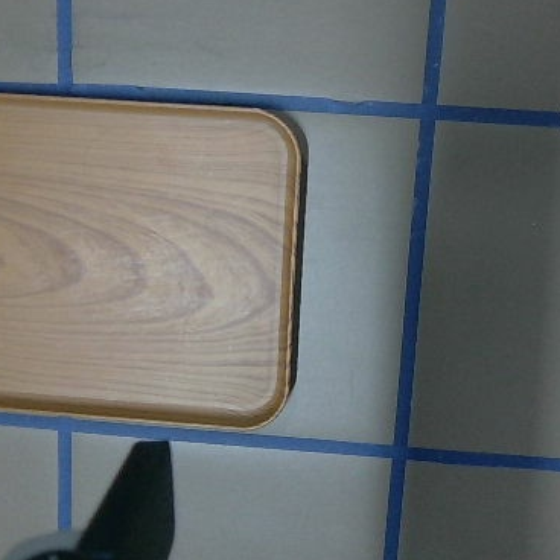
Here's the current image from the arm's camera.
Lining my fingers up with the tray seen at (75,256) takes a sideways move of 18.9 centimetres left.
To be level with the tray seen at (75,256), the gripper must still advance 33.0 centimetres.
